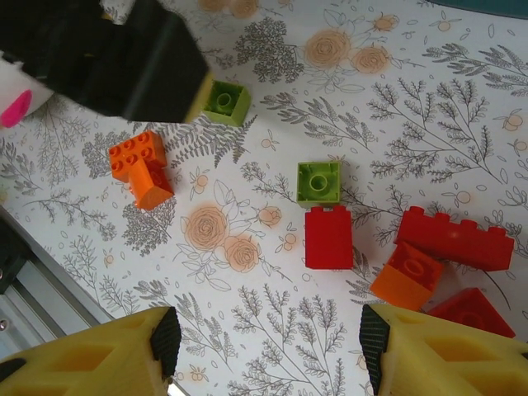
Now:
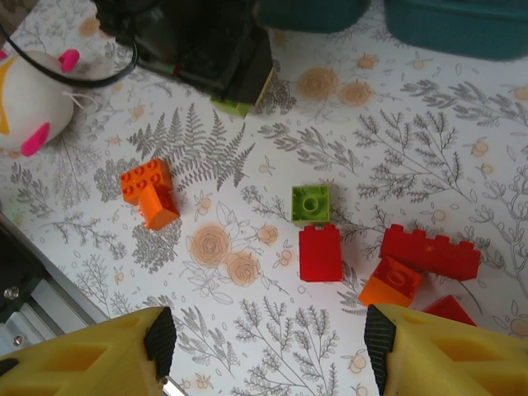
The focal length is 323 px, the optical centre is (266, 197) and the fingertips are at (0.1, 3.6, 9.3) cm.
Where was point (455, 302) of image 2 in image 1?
[482, 295]
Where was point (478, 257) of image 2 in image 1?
[512, 246]
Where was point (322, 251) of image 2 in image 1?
[331, 235]
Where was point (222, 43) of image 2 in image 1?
out of view
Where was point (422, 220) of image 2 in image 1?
[444, 203]
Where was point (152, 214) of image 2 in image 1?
[142, 192]
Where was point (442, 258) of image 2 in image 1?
[468, 246]
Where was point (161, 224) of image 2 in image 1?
[153, 204]
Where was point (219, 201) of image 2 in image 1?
[216, 179]
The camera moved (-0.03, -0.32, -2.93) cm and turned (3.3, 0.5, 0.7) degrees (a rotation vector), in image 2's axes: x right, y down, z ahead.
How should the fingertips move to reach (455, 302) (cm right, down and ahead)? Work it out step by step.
Match in image 1: (482, 295)
Lens distortion: small
With the camera's turn undone = (482, 295) rotated by (-3.3, -0.5, -0.7) degrees = (483, 312)
Disparity in x = 483 − 455 = 28 px
Pixels from centre = 483 − 266 = 217 px
Depth = (focal length × move right − pixels from centre × move ahead) / disparity = (323 × (-0.03) − 217 × (-2.93)) / 28 = (-9.69 − (-635.81)) / 28 = 626.12 / 28 = 22.4 cm
Right of the camera ≈ 13.3 cm
Down from the camera ≈ 7.3 cm
From the fingertips = (right, down, depth) − fingertips = (13.3, 7.3, 22.4) − (0.1, 3.6, 9.3) = (13.2, 3.7, 13.1) cm
Would the fingertips close on that exact spot? no
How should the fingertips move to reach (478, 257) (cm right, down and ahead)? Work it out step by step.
Match in image 1: (512, 246)
Lens distortion: small
With the camera's turn undone = (512, 246) rotated by (-3.3, -0.5, -0.7) degrees = (511, 262)
Disparity in x = 511 − 478 = 33 px
Pixels from centre = 511 − 266 = 245 px
Depth = (focal length × move right − pixels from centre × move ahead) / disparity = (323 × (-0.03) − 245 × (-2.93)) / 33 = (-9.69 − (-717.85)) / 33 = 708.16 / 33 = 21.5 cm
Right of the camera ≈ 14.3 cm
Down from the camera ≈ 4.1 cm
From the fingertips = (right, down, depth) − fingertips = (14.3, 4.1, 21.5) − (0.1, 3.6, 9.3) = (14.2, 0.5, 12.2) cm
Would the fingertips close on that exact spot? no
